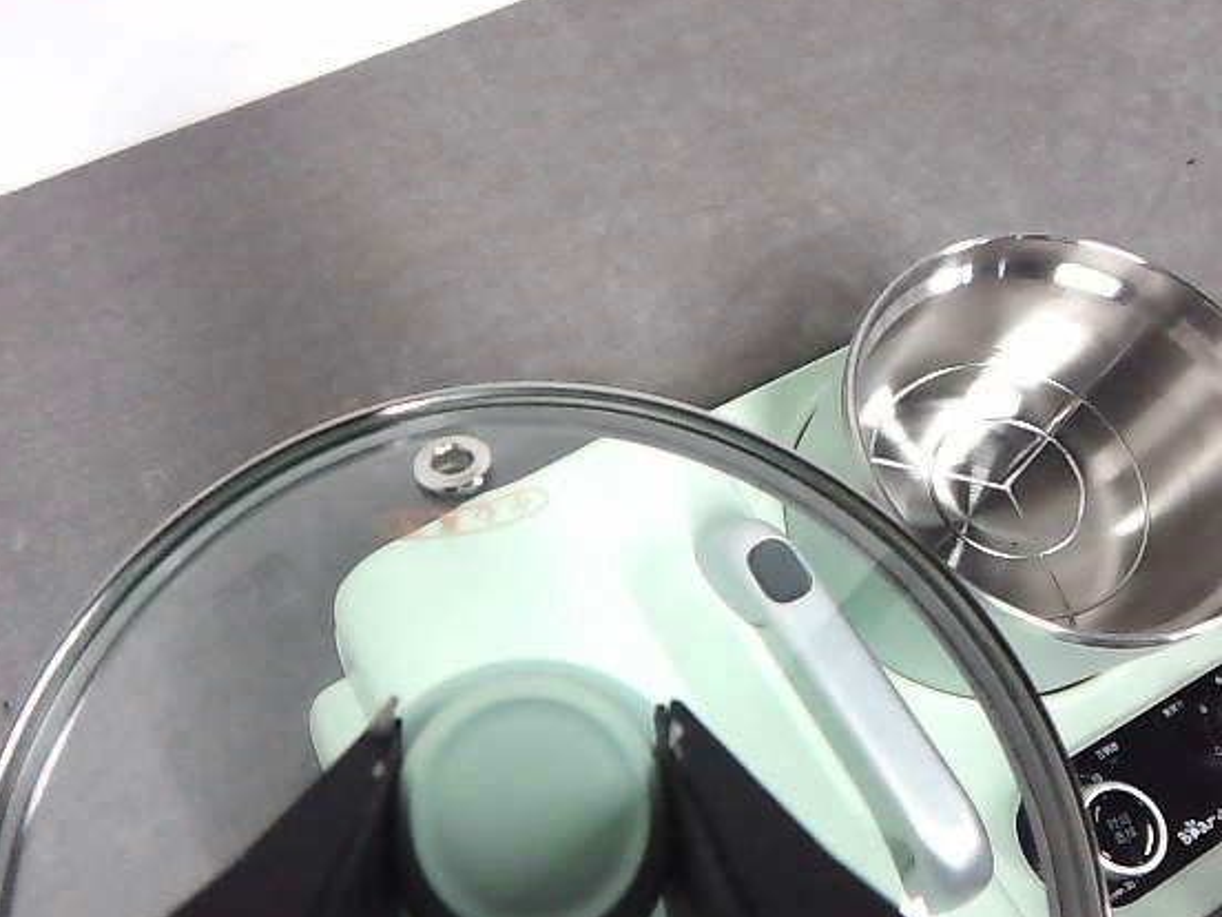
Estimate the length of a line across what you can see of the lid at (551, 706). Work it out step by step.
Real size ≈ 15.0 cm
Opposite edges: (24, 712), (1038, 701)
Apparent size = √((1038 - 24)² + (712 - 701)²) = 1014 px
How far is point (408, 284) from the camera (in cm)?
53.4
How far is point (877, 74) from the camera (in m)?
0.598
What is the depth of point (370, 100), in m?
0.586
